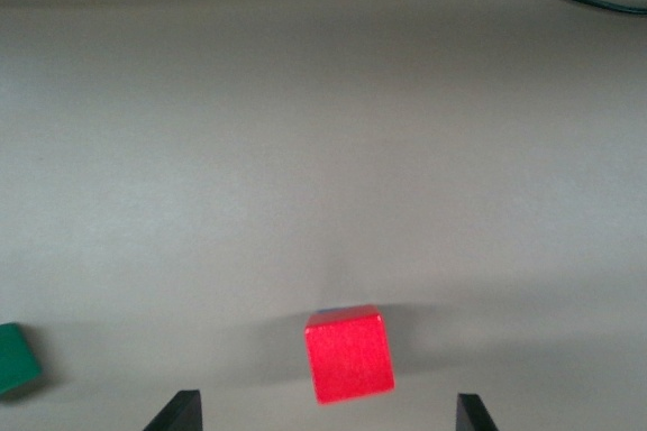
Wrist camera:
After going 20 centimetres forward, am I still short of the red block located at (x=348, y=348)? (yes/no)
No
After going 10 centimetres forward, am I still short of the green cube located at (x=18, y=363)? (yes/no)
Yes
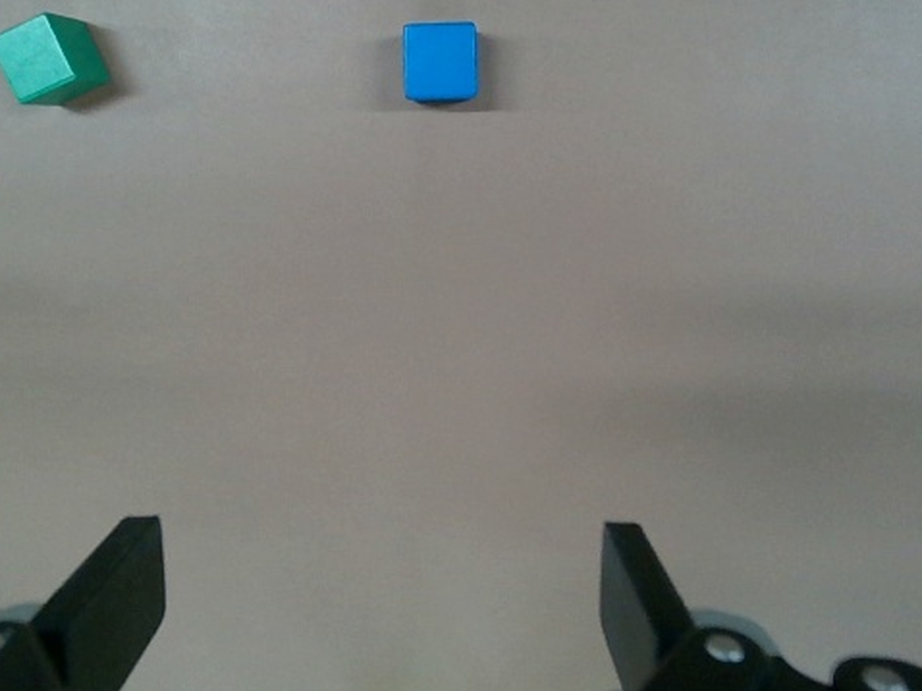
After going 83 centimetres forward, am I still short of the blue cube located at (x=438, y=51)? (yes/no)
No
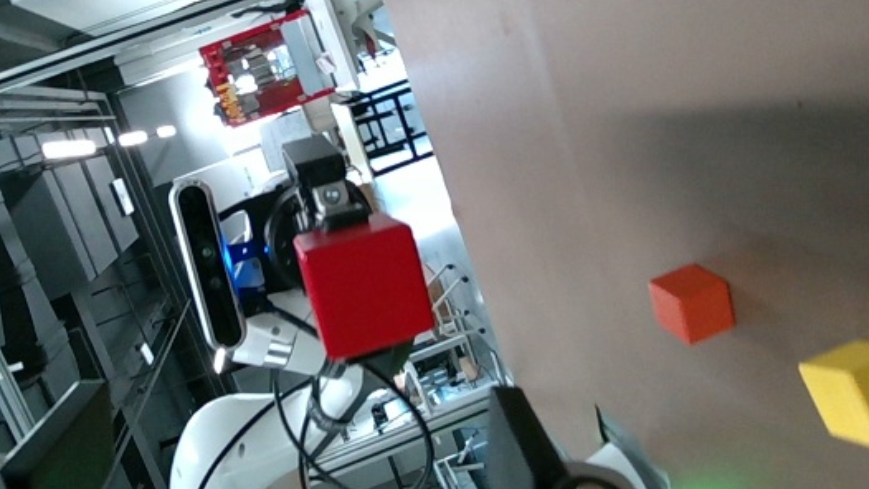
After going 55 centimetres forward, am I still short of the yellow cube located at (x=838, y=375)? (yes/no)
No
